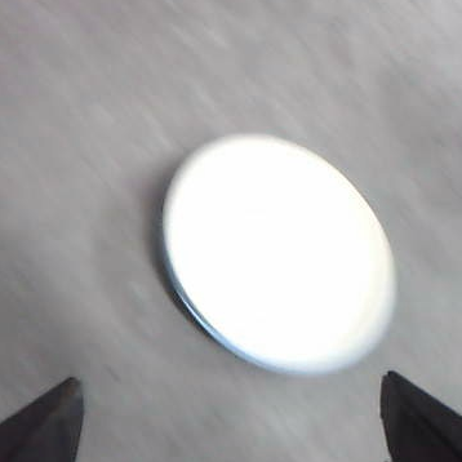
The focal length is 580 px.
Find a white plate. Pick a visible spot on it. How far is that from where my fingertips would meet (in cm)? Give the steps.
Where the fingertips would meet: at (239, 391), depth: about 12.3 cm
White plate: at (276, 252), depth: about 50.3 cm
Forward = object depth - fingertip depth = 50.3 - 12.3 = 38.0 cm
Right of the fingertips: about 3.6 cm
Down from the fingertips: about -2.9 cm
Distance = sqrt(forward^2 + right^2 + down^2) = sqrt(38.0^2 + 3.6^2 + (-2.9)^2) = 38.3 cm
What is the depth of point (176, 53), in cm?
57.7
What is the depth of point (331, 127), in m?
0.605
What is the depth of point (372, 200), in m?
0.576
